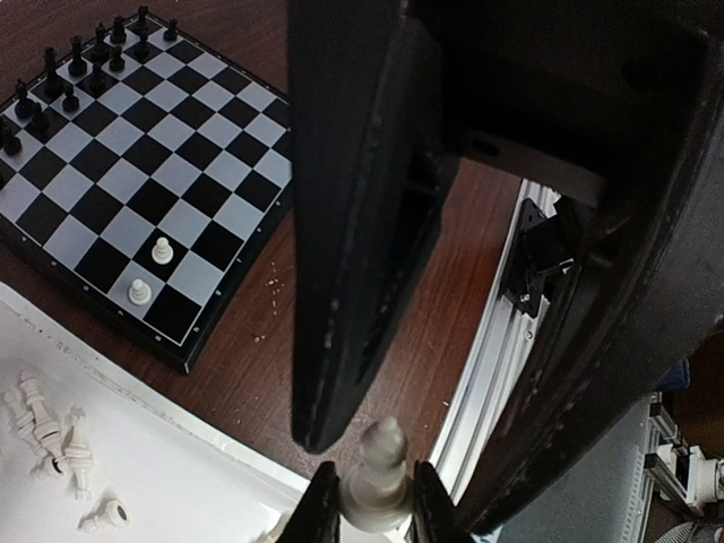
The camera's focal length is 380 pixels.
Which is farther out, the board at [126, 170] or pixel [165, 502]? the board at [126, 170]
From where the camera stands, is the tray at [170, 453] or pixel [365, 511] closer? pixel [365, 511]
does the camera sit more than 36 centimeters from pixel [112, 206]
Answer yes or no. no
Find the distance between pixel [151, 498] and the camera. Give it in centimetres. 19.7 centimeters
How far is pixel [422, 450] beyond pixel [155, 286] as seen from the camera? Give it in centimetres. 8.5 centimeters
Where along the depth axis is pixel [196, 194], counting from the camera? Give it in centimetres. 27.4 centimeters
